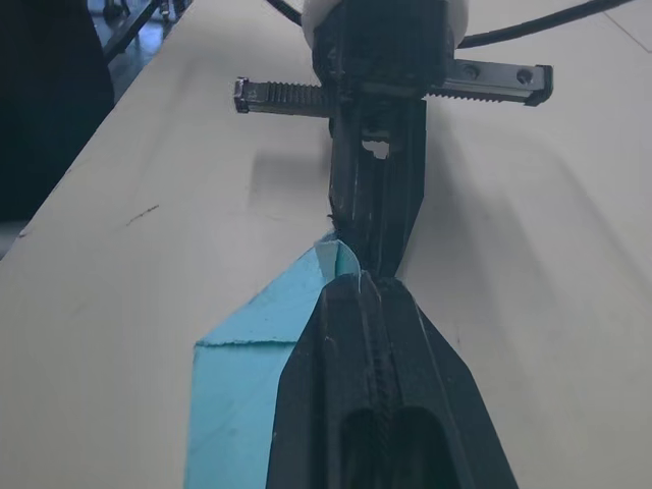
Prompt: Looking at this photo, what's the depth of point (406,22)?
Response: about 12.0 centimeters

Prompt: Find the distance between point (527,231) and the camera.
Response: about 18.9 centimeters

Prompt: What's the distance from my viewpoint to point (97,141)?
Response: about 19.6 centimeters

